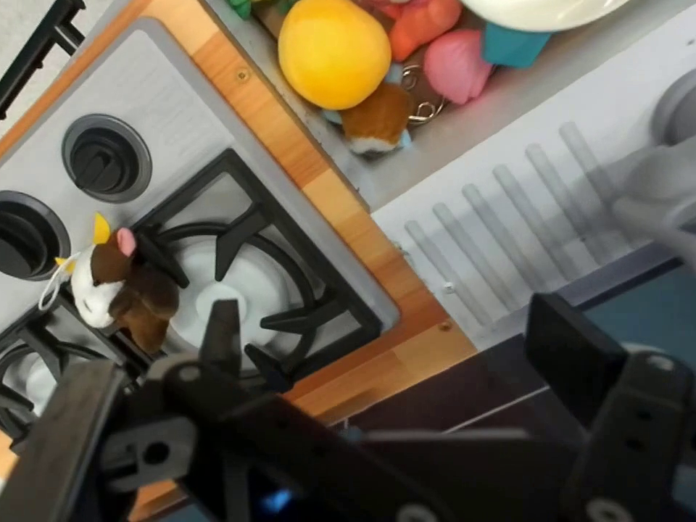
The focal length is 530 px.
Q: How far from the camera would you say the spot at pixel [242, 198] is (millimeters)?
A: Roughly 275 millimeters from the viewpoint.
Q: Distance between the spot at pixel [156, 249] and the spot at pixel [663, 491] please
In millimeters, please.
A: Just about 250 millimeters.
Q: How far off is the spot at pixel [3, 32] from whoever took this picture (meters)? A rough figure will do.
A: I'd estimate 0.71 meters.
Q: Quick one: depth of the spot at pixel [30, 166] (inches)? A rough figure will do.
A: Close to 11 inches.
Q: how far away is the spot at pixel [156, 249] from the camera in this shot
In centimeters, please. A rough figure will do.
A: Maybe 28 centimeters.
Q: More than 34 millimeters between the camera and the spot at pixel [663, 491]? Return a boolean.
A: true
